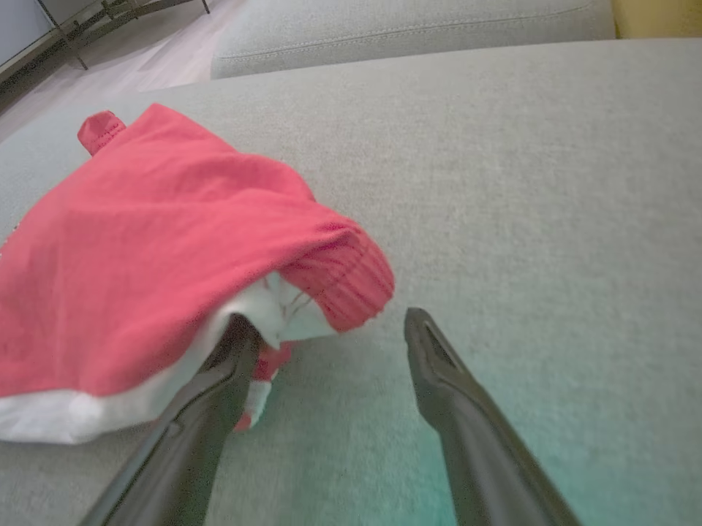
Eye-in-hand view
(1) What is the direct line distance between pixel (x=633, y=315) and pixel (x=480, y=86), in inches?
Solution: 7.3 inches
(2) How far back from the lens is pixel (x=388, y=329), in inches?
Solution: 5.9 inches
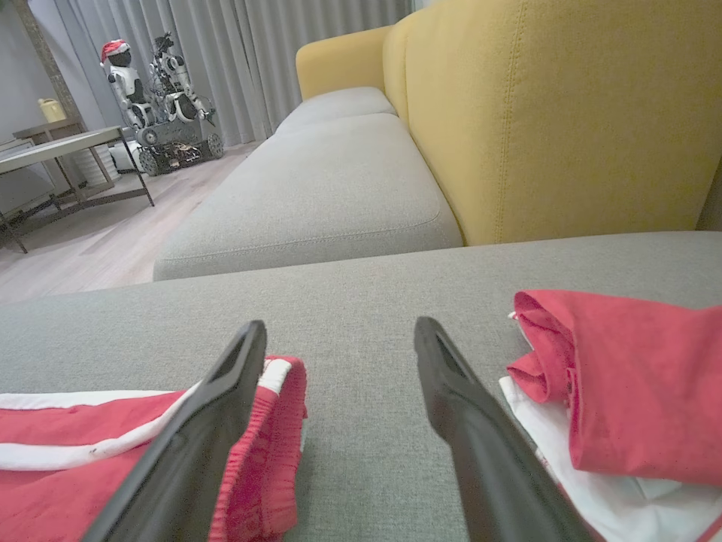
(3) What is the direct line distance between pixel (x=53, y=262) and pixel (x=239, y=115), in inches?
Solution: 94.2 inches
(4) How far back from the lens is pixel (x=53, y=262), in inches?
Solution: 66.3 inches
